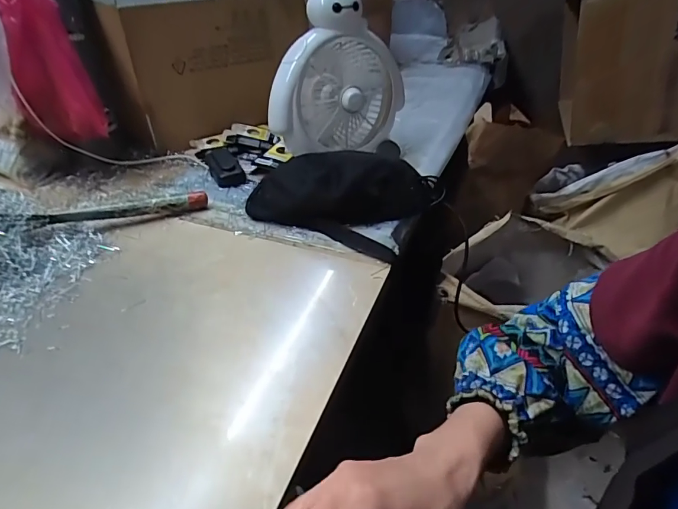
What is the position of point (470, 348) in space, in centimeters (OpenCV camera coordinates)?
(11.8, 8.5, 39.1)

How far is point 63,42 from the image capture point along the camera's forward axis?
25.54 inches

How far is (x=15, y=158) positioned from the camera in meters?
0.739

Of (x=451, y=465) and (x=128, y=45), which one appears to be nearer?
(x=451, y=465)

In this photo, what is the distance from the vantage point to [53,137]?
698 mm

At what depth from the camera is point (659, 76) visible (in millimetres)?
852

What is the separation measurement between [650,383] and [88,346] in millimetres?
531

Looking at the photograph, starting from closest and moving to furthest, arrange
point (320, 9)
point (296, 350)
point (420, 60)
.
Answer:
point (296, 350) → point (320, 9) → point (420, 60)

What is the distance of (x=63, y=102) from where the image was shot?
2.190 ft

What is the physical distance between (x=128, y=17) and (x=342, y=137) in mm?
401

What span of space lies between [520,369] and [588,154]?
1.002 metres

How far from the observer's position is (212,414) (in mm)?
412

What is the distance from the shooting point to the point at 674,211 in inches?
35.76

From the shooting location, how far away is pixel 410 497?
26.2 cm

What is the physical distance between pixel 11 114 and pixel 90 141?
0.359 ft

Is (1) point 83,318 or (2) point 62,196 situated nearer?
(1) point 83,318

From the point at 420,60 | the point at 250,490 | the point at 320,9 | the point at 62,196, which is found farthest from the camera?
the point at 420,60

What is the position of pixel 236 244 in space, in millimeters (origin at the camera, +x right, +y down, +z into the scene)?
(-147, -15, 621)

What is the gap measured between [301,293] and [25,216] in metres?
0.381

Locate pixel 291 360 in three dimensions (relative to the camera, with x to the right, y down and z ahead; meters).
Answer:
(-0.050, 0.114, 0.464)

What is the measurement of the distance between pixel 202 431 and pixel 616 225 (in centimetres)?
93.5

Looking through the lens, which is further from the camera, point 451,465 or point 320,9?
point 320,9

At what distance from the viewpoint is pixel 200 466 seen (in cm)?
36.8
